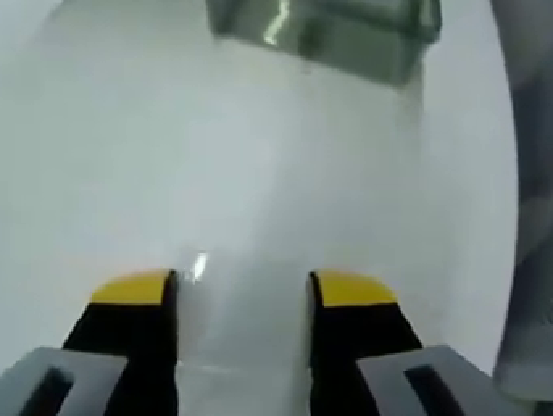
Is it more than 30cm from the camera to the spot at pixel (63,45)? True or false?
false
